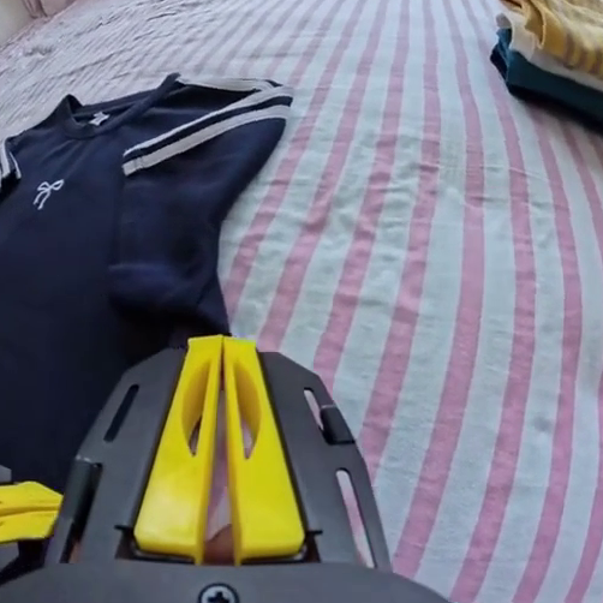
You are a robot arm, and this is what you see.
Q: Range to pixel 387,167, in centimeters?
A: 31.8
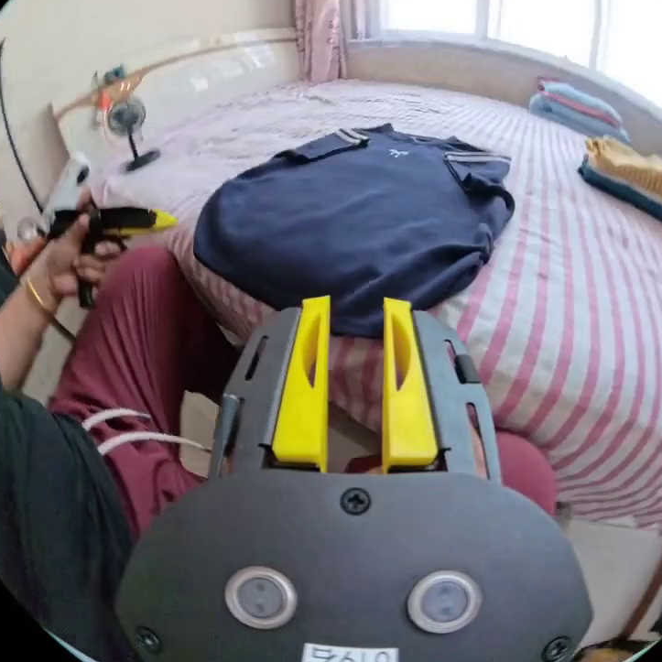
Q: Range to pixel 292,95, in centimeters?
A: 148.3
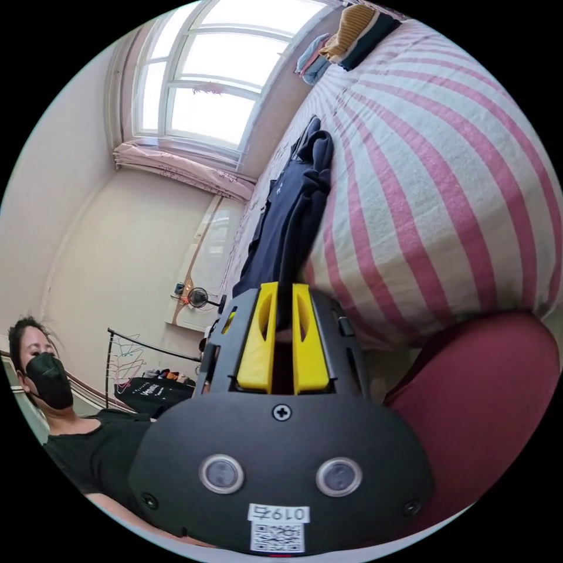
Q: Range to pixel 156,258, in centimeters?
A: 209.1
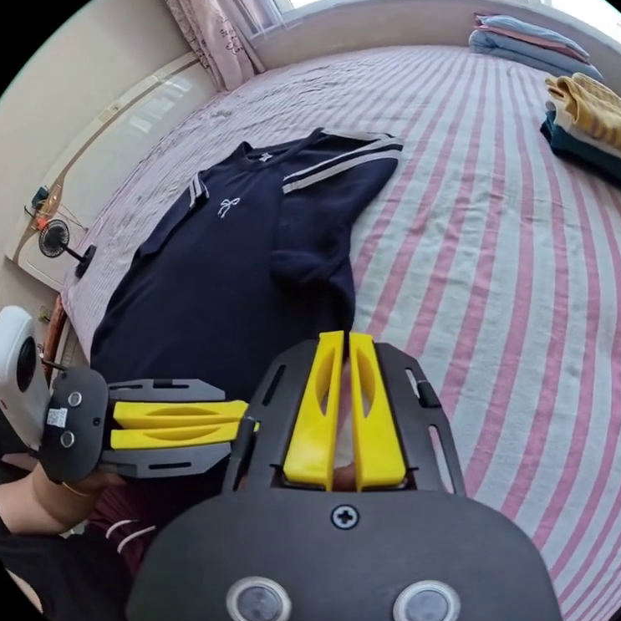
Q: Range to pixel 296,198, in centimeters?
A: 36.7
